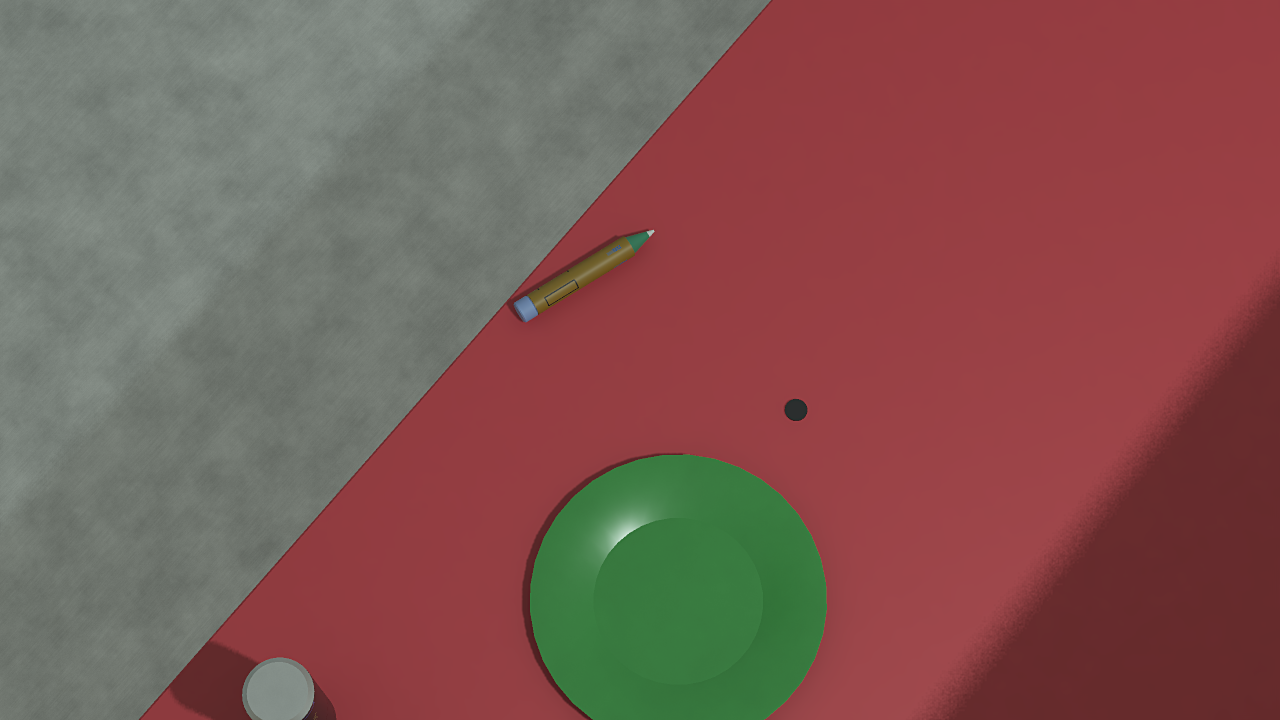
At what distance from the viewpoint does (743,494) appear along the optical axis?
1.968 m

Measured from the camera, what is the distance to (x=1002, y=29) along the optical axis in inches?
82.79

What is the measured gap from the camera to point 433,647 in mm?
1946

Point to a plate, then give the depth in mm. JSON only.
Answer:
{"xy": [678, 594], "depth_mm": 1952}

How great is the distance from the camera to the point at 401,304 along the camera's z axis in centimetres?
274.3

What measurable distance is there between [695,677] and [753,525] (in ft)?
0.427

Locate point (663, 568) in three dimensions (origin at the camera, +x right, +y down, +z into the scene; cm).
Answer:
(1.9, 16.6, 195.9)

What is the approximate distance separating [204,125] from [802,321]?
1.037 m

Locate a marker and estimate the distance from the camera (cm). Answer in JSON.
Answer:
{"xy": [580, 275], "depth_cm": 202.0}

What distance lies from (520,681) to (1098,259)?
590 mm

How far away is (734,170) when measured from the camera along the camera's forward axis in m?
2.066

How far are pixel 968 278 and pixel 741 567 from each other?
311 millimetres

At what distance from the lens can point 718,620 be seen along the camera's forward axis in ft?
6.383

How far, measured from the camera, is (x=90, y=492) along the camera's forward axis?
2.682 metres

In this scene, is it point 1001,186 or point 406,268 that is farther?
point 406,268

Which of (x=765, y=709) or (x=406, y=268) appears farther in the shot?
(x=406, y=268)

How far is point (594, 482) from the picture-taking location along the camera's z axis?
1.970 metres

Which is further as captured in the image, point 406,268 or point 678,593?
point 406,268

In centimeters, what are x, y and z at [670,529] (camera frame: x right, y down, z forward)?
(2.4, 13.6, 196.9)
